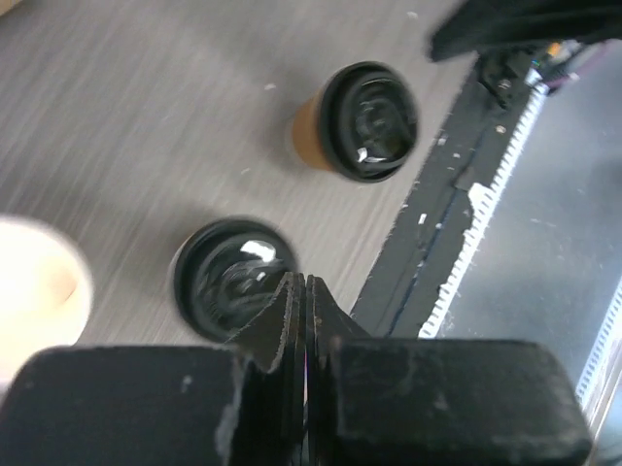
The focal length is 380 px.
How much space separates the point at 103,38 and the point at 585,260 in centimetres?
68.4

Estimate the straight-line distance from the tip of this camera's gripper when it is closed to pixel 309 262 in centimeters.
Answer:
23.6

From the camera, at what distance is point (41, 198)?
0.28m

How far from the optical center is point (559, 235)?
551 mm

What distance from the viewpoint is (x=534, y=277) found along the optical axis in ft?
1.76

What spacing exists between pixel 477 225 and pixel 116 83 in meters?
0.42

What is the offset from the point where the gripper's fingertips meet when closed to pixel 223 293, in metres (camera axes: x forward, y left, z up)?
(0.089, 0.052, -0.018)

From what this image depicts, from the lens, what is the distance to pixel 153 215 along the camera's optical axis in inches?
12.49

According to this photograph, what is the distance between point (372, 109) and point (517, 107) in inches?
12.53

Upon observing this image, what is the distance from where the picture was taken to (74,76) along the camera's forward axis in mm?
283

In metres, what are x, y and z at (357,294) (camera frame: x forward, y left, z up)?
(0.414, -0.049, -0.065)

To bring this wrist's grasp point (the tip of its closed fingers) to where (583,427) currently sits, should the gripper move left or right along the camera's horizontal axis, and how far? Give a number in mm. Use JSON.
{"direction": "right", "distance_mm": 25}

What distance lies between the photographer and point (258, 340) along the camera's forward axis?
0.08m

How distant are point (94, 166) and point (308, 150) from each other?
0.551 ft

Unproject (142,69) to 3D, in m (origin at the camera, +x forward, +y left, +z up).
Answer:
(0.302, 0.135, 0.132)

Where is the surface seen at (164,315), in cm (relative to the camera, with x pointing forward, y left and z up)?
(33.0, 12.8, -6.9)

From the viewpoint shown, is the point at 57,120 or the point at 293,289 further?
the point at 57,120

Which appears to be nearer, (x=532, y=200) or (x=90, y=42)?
(x=90, y=42)

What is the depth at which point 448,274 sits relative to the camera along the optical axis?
464 millimetres

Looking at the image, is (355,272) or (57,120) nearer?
(57,120)

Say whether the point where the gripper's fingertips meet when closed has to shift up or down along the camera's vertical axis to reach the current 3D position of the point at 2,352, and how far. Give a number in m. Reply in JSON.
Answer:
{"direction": "down", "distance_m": 0.050}

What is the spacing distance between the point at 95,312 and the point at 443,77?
0.42 m

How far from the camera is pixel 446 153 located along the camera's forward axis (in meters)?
0.45

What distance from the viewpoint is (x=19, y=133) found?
27.3 cm

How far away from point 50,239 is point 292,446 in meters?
0.19

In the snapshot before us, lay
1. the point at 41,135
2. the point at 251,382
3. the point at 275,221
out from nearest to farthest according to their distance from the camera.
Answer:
1. the point at 251,382
2. the point at 41,135
3. the point at 275,221

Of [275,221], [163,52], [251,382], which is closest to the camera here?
[251,382]
